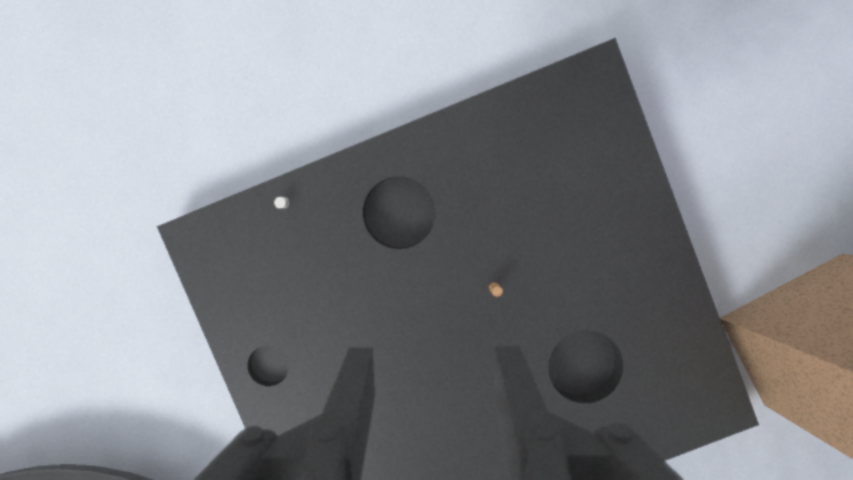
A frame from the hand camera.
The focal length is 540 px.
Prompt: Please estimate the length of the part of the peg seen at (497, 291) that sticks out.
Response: 1.1cm

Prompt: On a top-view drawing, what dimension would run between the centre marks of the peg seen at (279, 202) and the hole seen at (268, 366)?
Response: 7.2cm

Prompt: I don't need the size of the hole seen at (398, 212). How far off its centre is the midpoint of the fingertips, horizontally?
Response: 4.4cm

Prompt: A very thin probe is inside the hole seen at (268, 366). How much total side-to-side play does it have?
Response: 1.8cm

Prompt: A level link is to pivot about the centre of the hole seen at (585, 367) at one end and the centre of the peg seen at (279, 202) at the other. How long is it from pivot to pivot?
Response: 14.9cm

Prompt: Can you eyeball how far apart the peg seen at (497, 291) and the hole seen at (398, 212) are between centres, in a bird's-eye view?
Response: 5.2cm

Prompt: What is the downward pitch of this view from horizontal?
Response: 86°

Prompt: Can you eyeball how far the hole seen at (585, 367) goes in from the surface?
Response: 1.1cm

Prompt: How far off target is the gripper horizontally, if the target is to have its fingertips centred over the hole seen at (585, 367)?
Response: 7.2cm

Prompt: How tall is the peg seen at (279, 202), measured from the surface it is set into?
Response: 0.7cm

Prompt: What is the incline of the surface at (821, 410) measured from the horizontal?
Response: 90°

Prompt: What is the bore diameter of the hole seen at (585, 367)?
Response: 3.3cm

